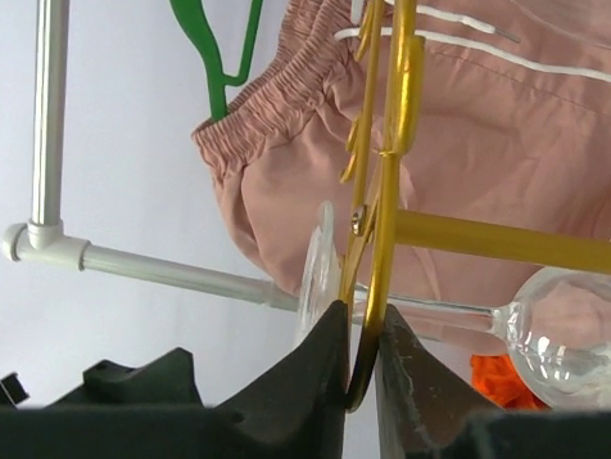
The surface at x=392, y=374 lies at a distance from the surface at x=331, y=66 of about 32 cm.
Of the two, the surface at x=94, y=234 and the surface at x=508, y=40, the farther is the surface at x=94, y=234.
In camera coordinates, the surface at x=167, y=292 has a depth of 70 cm.
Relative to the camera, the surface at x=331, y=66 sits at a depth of 39 cm.
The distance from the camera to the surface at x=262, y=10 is 41 cm.
